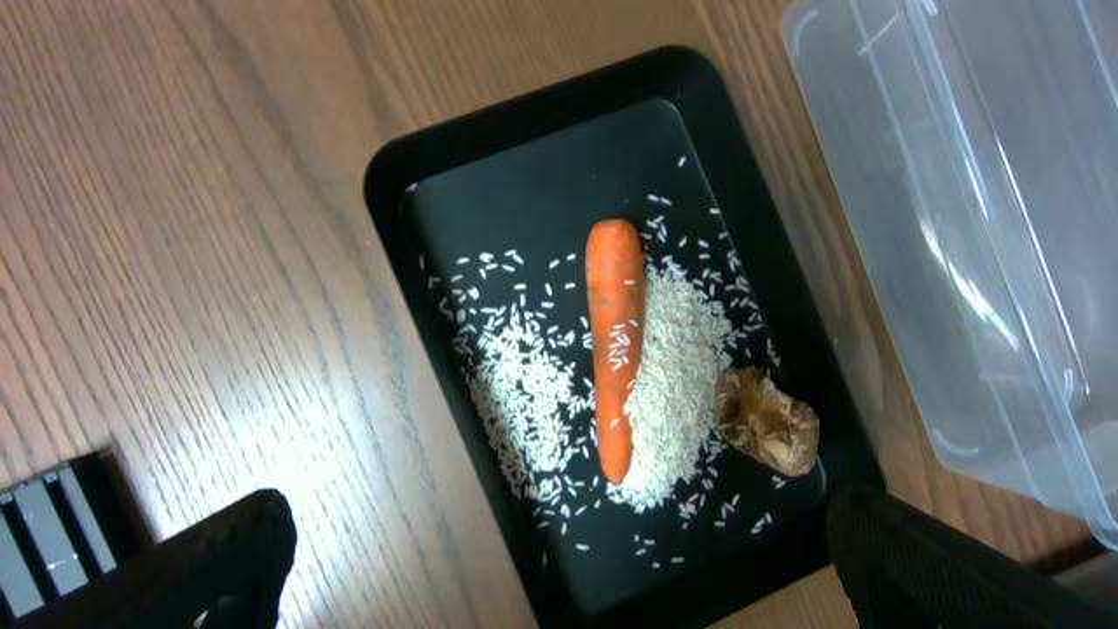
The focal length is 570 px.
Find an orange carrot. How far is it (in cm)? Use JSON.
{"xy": [612, 341], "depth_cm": 28.7}
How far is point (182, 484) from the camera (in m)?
0.282
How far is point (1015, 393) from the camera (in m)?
0.256
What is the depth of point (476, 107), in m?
0.308
